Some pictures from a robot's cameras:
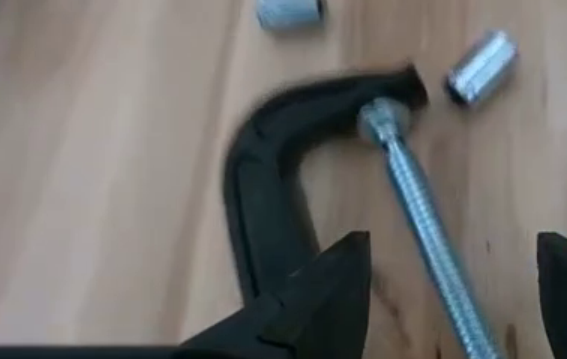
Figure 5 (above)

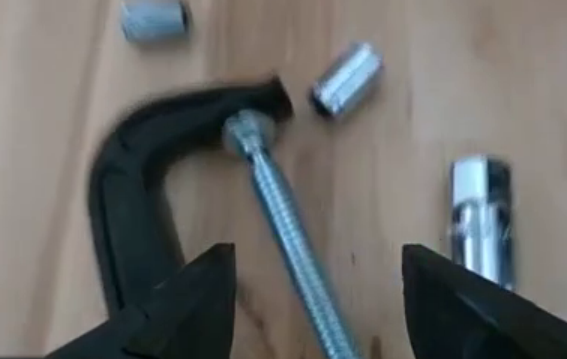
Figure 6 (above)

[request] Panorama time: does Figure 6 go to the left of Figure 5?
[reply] No
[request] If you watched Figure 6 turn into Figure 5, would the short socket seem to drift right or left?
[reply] Right
